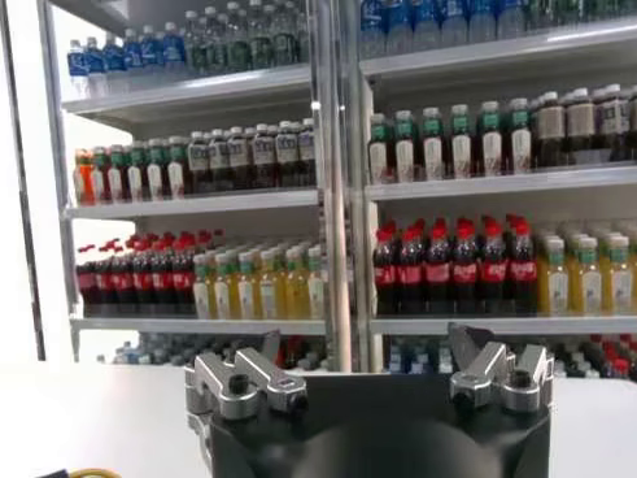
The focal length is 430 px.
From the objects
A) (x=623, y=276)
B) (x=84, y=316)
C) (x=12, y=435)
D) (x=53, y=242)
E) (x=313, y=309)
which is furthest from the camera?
(x=53, y=242)

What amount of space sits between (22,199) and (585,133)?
5.183 ft

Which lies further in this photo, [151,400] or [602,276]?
[602,276]

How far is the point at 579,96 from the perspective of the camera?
99.8 cm

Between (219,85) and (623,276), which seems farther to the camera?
(219,85)

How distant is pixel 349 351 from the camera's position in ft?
3.578

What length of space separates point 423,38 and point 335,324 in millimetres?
787

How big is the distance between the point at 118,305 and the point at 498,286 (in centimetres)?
114.7

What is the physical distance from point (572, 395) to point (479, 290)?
0.594 metres

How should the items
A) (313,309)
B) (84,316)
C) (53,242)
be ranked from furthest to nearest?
1. (53,242)
2. (84,316)
3. (313,309)

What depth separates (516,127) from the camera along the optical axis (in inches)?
41.28

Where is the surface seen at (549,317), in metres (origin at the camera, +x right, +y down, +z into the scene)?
(0.572, 0.194, 1.015)

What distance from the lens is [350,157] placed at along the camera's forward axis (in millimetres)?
1115

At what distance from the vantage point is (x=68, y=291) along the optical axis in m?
2.272

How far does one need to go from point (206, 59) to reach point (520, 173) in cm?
96.1

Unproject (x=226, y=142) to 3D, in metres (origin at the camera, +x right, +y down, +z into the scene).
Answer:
(-0.265, -0.281, 1.284)

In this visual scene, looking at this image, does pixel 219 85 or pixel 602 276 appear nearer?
pixel 602 276

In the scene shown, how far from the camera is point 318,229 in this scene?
5.134 ft

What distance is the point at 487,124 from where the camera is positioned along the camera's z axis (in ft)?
3.504

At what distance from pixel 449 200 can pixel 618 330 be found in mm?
610

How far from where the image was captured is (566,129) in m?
1.019

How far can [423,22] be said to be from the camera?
1.124 metres

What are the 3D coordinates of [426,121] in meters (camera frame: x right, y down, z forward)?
(0.285, -0.309, 1.117)
